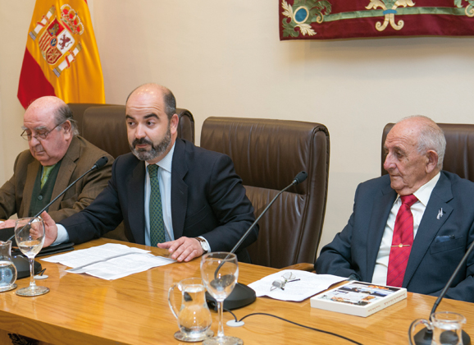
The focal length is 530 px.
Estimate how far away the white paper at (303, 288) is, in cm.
154.7
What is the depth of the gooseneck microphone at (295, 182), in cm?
195.6
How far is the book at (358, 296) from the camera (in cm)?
137.7
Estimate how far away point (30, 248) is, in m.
1.563
